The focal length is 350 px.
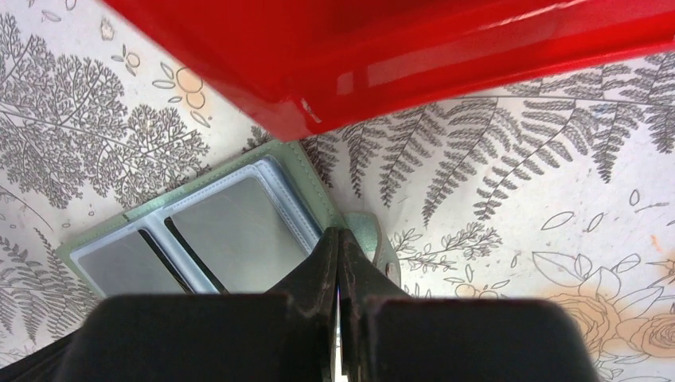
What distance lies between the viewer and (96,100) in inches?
5.83

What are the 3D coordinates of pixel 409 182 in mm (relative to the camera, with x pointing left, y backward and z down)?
(-28, -139, -5)

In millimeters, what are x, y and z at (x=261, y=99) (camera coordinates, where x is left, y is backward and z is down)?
(19, -83, -23)

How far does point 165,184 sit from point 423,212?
0.389 feet

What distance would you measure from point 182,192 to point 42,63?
0.258ft

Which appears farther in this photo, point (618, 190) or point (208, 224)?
point (208, 224)

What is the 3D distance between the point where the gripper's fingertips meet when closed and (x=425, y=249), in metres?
0.038

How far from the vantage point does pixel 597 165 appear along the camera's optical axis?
0.404ft

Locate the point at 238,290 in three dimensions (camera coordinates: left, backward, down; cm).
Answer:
(4.9, -16.6, 4.6)

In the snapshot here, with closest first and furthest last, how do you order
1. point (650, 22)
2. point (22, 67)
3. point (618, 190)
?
point (650, 22), point (618, 190), point (22, 67)

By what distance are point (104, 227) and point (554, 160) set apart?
20.9 cm

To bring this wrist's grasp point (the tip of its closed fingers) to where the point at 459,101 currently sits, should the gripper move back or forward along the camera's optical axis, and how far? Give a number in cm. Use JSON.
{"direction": "back", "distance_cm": 2.7}

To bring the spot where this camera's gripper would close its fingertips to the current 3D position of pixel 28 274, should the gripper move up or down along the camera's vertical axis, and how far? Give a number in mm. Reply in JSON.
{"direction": "down", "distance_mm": 30}

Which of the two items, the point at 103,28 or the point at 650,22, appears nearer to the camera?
the point at 650,22

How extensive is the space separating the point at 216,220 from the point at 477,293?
0.399 ft

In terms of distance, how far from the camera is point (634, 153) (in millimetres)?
119

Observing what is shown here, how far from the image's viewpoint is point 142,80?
0.140m

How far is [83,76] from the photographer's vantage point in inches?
5.67

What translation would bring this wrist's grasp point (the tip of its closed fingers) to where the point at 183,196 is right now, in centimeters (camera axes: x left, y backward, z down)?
(7.0, -0.6, -1.7)

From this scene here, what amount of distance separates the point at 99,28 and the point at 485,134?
15.5 cm

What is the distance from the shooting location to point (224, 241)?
0.154 m

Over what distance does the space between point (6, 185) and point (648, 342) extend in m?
0.321

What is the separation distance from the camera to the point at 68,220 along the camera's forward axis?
183 mm

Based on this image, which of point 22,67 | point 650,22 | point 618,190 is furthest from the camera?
point 22,67

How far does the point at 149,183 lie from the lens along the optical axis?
16.2cm

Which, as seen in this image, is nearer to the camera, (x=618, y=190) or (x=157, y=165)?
(x=618, y=190)

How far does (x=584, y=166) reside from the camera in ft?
0.406
